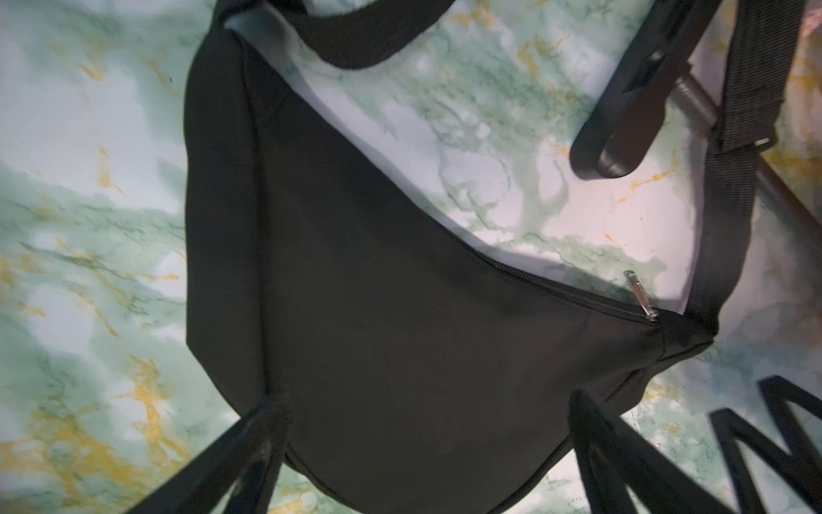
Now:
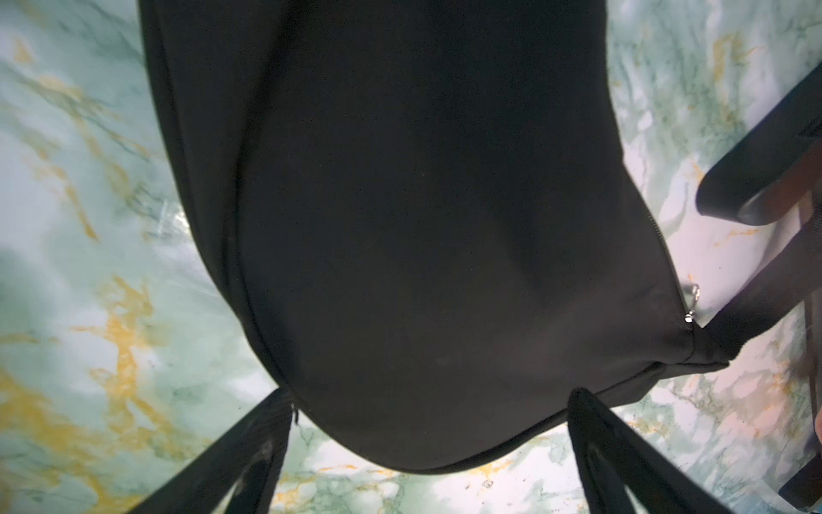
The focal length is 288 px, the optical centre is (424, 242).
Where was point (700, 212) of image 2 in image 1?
[584, 179]
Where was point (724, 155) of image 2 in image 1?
[582, 126]
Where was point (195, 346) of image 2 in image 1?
[191, 393]
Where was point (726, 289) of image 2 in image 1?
[664, 234]
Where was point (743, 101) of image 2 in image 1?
[575, 80]
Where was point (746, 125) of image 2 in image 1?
[591, 95]
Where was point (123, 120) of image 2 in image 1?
[116, 262]
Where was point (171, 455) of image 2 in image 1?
hidden
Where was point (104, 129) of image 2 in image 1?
[108, 271]
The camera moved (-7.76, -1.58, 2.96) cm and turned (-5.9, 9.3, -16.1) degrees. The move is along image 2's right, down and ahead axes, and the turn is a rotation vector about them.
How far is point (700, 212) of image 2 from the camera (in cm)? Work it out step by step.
In image 1: (584, 179)
Lens distortion: small
Without the rotation = (584, 179) rotated by (5.9, -9.3, 16.1) degrees = (544, 192)
Parallax in x = 544 − 700 = -156 px
Pixels from centre = 544 − 424 = 120 px
Depth = (focal length × move right − pixels from centre × move ahead) ÷ parallax = (288 × (-7.76) − 120 × 2.96) ÷ (-156) = (-2234.88 − 355.2) ÷ (-156) = -2590.08 ÷ (-156) = 16.6 cm
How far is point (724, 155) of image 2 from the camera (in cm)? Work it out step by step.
In image 1: (582, 126)
Lens distortion: small
Without the rotation = (582, 126) rotated by (5.9, -9.3, 16.1) degrees = (559, 142)
Parallax in x = 559 − 724 = -165 px
Pixels from centre = 559 − 424 = 135 px
Depth = (focal length × move right − pixels from centre × move ahead) ÷ parallax = (288 × (-7.76) − 135 × 2.96) ÷ (-165) = (-2234.88 − 399.6) ÷ (-165) = -2634.48 ÷ (-165) = 16.0 cm
